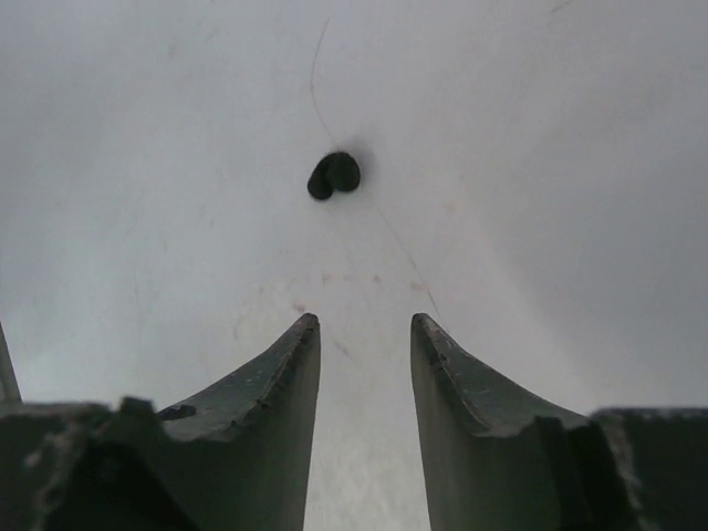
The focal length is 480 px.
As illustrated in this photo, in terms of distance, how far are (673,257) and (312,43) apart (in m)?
0.189

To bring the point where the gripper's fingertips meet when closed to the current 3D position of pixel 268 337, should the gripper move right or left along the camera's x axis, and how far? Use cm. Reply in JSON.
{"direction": "left", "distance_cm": 4.7}

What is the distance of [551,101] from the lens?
0.613 ft

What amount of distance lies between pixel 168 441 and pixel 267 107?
0.767 ft

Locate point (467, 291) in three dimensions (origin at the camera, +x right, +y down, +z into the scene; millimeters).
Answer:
(48, 11, 201)

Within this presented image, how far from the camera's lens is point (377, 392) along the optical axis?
21.9cm

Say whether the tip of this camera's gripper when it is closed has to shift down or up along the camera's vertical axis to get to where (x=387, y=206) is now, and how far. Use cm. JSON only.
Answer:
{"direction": "up", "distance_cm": 4.5}

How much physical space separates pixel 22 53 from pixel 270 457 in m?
0.413

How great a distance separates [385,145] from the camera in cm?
22.0

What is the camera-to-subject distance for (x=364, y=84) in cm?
22.6

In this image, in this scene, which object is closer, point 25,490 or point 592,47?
point 25,490

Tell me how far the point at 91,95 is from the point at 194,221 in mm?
132

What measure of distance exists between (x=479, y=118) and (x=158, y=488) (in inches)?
7.47

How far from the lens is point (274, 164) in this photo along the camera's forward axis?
24.9 centimetres

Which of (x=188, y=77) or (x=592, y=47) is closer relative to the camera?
(x=592, y=47)

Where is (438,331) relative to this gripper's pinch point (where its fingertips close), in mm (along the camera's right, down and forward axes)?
(19, -1, -26)

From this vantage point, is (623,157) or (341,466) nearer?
(623,157)

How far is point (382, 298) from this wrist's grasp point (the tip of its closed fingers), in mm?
70

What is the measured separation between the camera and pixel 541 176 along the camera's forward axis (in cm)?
18.8

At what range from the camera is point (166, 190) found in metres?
0.286

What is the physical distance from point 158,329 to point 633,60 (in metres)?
0.272

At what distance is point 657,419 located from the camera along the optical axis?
0.033m

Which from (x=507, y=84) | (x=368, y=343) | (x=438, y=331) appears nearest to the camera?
(x=438, y=331)

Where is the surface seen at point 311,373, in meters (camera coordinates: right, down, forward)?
(-0.012, 0.030, 0.133)

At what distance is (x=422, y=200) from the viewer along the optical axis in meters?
0.211

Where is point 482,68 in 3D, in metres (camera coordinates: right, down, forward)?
(0.055, -0.084, 0.200)

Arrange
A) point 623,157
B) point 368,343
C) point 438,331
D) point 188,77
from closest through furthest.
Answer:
point 438,331
point 623,157
point 368,343
point 188,77
